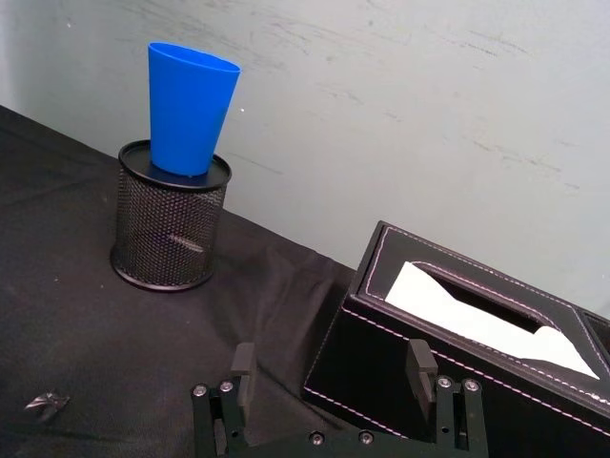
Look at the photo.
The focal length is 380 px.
Input: What's the z-distance of the blue cup at (188, 107) from the camera (mm)? No need to be exact. Number only.
Output: 247
Input: In terms of depth, which comes first from the camera: the holder at (172, 224) or the tissue box at (496, 412)?
Output: tissue box
Input: Which has the lower depth value, point (243, 57) or point (81, 247)?
Output: point (81, 247)
Input: Can you tell how much farther the camera is from point (29, 44) than from point (358, 82) (mm)? No need to be exact. Number only.
Output: 171
Input: Point (300, 418): more than 330 millimetres from the lens or not?
Output: No
